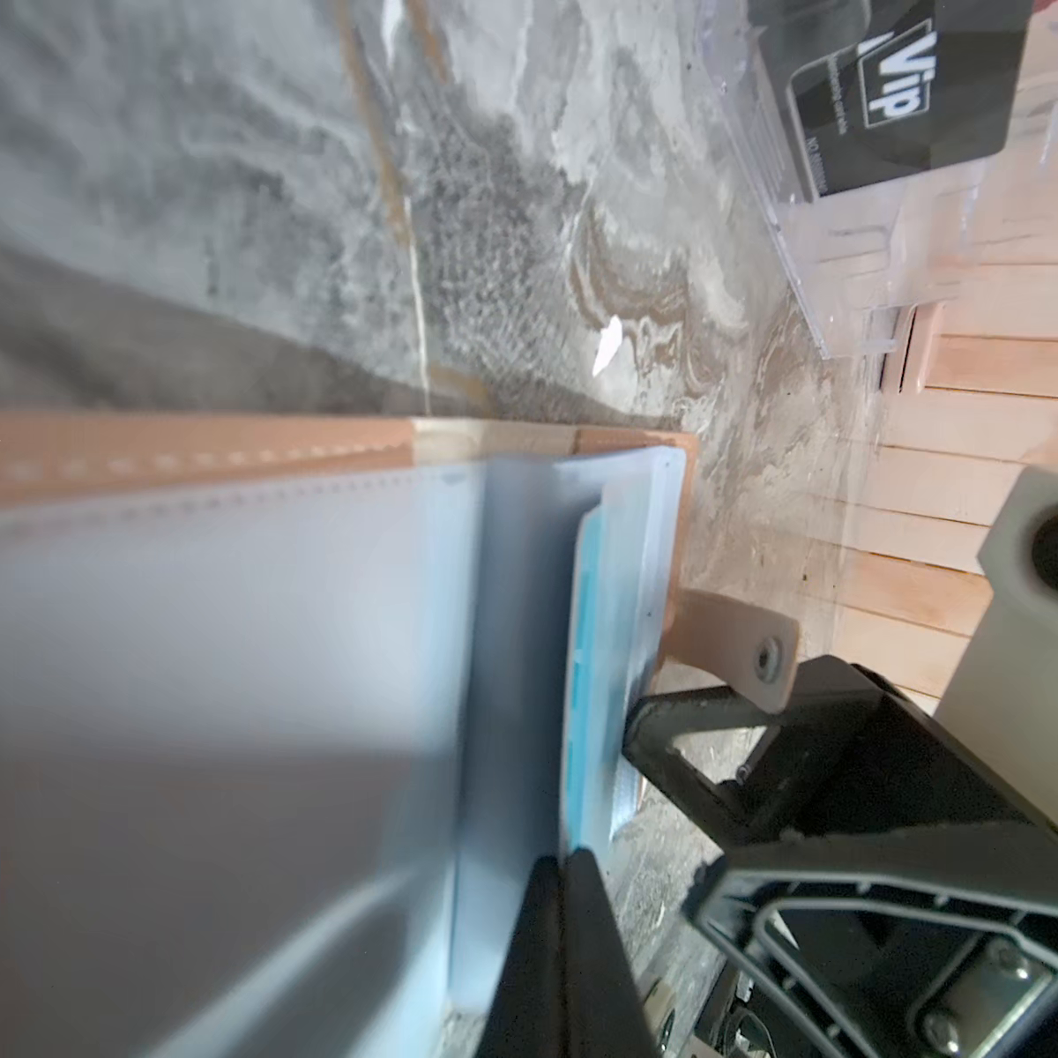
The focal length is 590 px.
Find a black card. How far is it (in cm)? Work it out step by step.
Location: (893, 85)
Opposite edges: (779, 98), (1012, 98)
Span in the image = 1012 - 779 = 233 px
Real span: about 5.7 cm
Distance = focal length * real span / span in the image = 590 * 5.7 / 233 = 14.4 cm
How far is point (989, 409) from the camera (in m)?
0.633
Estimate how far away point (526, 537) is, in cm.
9.3
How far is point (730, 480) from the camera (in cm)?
20.1
